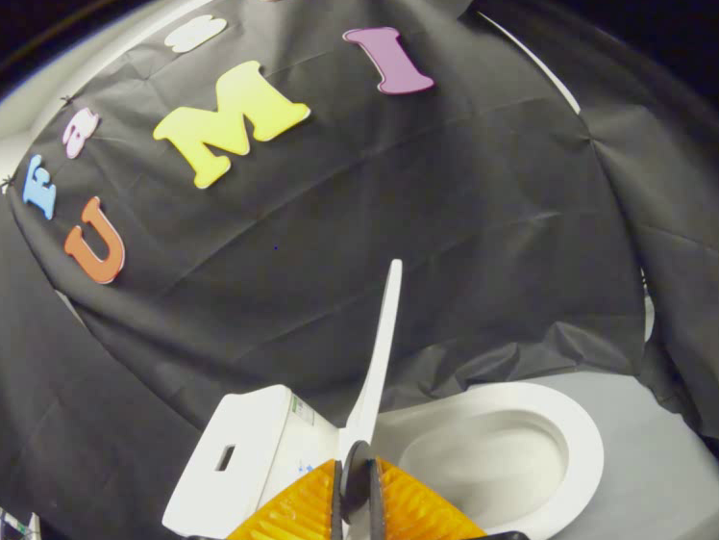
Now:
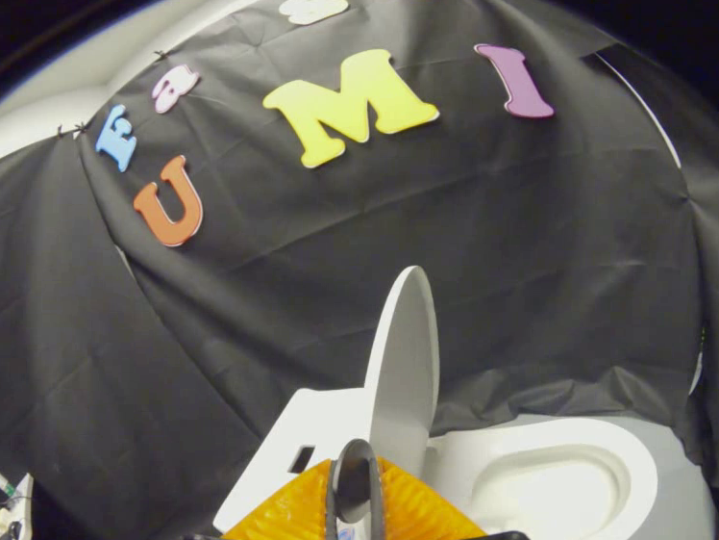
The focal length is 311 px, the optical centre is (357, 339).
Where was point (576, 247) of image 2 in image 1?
[482, 212]
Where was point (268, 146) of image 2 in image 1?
[165, 175]
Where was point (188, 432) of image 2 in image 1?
[161, 454]
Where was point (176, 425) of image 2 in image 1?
[148, 449]
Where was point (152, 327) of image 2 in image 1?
[106, 361]
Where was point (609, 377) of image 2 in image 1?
[553, 334]
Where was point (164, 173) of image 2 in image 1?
[85, 216]
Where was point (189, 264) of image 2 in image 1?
[124, 297]
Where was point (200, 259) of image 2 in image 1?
[132, 291]
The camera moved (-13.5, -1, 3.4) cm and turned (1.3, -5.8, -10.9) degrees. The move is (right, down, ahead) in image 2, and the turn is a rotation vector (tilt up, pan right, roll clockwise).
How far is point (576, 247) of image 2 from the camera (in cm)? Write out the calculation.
Match in image 1: (482, 212)
Lens distortion: too large to triangulate
Depth ~ 69.9 cm
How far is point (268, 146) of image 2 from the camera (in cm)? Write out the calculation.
Match in image 1: (165, 175)
Lens distortion: too large to triangulate
Depth ~ 71.0 cm
